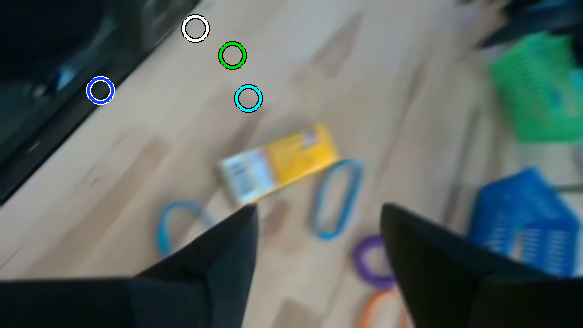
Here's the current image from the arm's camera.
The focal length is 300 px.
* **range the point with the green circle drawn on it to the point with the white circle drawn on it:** 0.034 m.
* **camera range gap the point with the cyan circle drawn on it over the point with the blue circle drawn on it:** 0.050 m.
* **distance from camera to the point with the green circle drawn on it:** 0.241 m.
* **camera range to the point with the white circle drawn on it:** 0.230 m.
